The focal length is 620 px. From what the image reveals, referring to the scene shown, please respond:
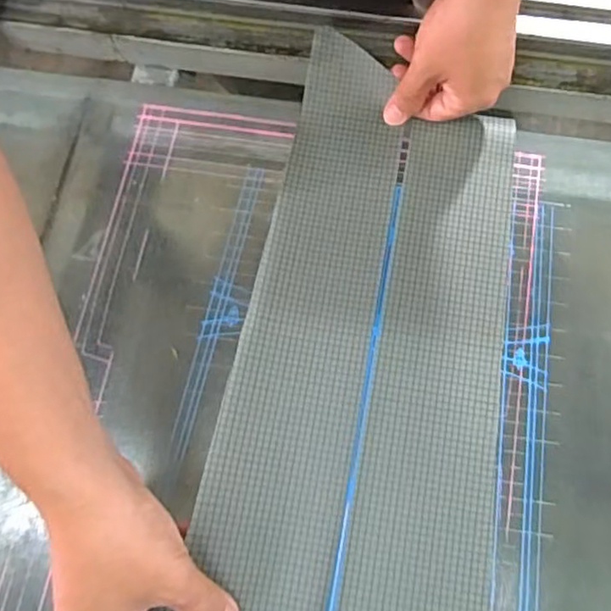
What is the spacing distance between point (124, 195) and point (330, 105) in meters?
0.178

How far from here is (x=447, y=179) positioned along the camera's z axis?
474 mm

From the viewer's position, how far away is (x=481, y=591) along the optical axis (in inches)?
15.96

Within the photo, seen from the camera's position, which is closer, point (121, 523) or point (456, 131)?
point (121, 523)

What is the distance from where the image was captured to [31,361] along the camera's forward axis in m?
0.331

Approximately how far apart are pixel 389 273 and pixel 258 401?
0.428 ft

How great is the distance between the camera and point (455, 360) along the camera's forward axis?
442 millimetres

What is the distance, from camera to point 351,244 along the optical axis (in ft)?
1.550

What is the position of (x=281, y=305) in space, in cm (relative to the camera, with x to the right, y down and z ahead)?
(-1.5, -0.1, 46.1)

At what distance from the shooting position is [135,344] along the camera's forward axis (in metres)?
0.479

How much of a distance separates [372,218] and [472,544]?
0.242 m

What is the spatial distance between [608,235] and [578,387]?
0.395 ft

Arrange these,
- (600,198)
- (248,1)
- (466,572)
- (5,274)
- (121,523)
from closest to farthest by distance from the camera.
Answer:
(5,274), (121,523), (466,572), (600,198), (248,1)

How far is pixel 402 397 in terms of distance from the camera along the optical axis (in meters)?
0.442

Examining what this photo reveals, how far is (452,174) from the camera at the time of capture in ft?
1.556

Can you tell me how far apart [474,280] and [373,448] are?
14.2cm

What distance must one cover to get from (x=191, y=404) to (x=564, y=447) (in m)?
0.263

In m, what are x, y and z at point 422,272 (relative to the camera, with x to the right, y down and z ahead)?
(0.089, -0.025, 0.461)

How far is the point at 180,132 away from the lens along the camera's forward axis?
0.519 m

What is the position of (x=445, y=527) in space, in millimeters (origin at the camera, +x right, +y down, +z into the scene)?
(95, 148, 418)

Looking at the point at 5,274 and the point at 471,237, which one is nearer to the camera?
the point at 5,274

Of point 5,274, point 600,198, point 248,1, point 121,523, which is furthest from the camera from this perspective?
point 248,1

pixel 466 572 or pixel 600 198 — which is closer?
pixel 466 572
